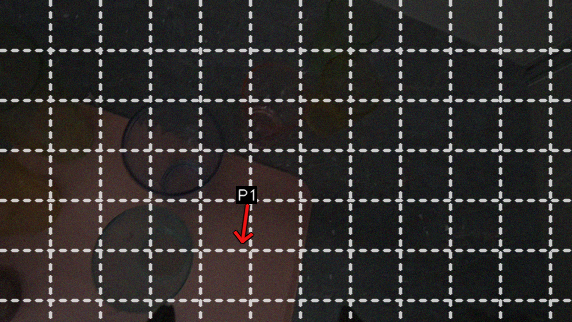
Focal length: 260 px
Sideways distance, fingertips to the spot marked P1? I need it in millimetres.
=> Around 15 millimeters to the left.
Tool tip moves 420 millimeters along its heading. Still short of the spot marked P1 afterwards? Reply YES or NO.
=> NO
